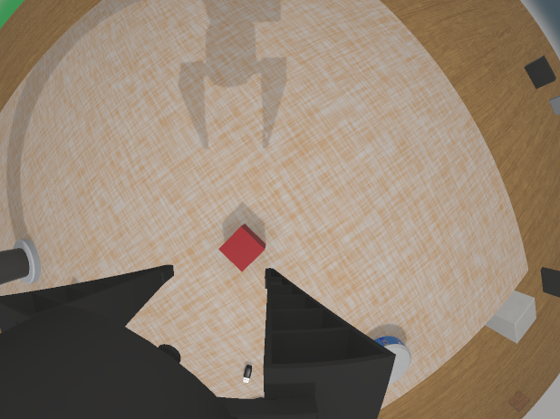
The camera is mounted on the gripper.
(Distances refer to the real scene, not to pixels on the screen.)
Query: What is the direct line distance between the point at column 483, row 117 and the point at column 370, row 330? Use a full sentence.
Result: From the point at column 483, row 117 to the point at column 370, row 330 it is 184.3 cm.
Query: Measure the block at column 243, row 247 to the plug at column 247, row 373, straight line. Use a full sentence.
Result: In the real scene, the block at column 243, row 247 and the plug at column 247, row 373 are separated by 20.2 cm, point to point.
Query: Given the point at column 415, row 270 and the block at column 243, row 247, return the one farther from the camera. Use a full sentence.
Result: Comparing how far the point at column 415, row 270 and the block at column 243, row 247 are from the camera, the farther is the point at column 415, row 270.
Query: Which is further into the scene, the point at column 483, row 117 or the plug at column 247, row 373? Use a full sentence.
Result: Of the pair the point at column 483, row 117 and the plug at column 247, row 373, the one farther out is the point at column 483, row 117.
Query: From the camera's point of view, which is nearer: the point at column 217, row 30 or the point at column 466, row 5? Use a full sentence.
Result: Between the point at column 217, row 30 and the point at column 466, row 5, the lens is nearest to the point at column 217, row 30.
